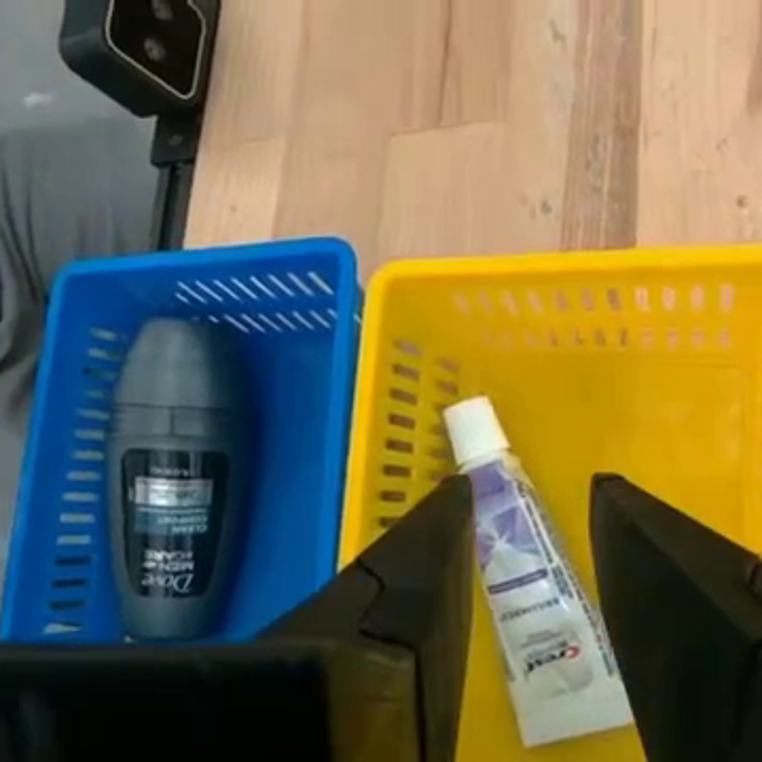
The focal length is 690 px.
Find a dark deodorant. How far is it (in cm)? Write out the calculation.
Position in the image: (178, 443)
Endpoints: (109, 479), (246, 479)
Size in pixels = 246 - 109 = 137 px
Real size ≈ 4.2 cm
Distance from the camera = focal length · real size / size in pixels = 690 · 4.2 / 137 = 21.2 cm
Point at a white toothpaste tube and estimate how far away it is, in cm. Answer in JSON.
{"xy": [566, 680], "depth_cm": 19.2}
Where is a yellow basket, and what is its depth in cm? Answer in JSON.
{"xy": [644, 352], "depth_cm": 20.2}
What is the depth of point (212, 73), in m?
0.30
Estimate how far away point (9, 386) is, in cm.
63.1
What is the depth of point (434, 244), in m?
0.24
